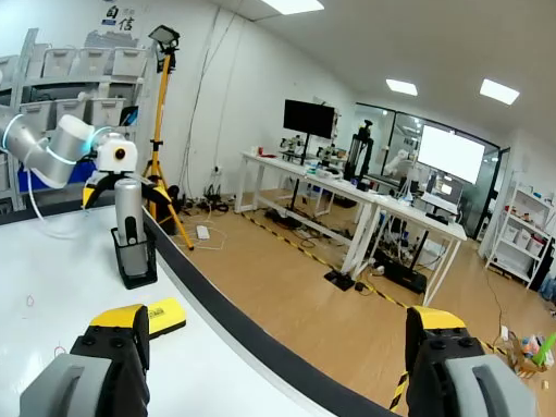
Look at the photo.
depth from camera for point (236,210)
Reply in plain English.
2.78 m, roughly.
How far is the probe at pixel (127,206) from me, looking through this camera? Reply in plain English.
Maybe 0.32 m.
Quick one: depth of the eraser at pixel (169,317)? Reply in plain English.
That's 0.29 m.
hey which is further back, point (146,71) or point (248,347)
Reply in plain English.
Point (146,71) is more distant.
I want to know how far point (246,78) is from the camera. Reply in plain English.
That's 2.82 m.
